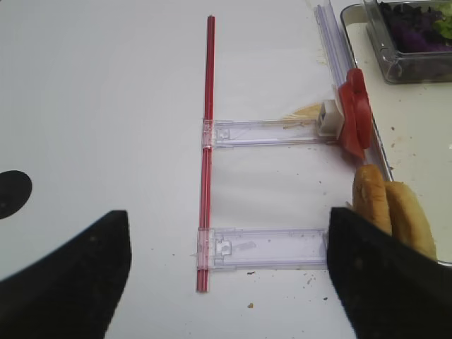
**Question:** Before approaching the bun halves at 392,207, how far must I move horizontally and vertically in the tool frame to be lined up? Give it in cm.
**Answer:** 12.4 cm right; 6.3 cm down

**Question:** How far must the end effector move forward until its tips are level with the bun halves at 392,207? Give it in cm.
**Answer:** approx. 12.3 cm

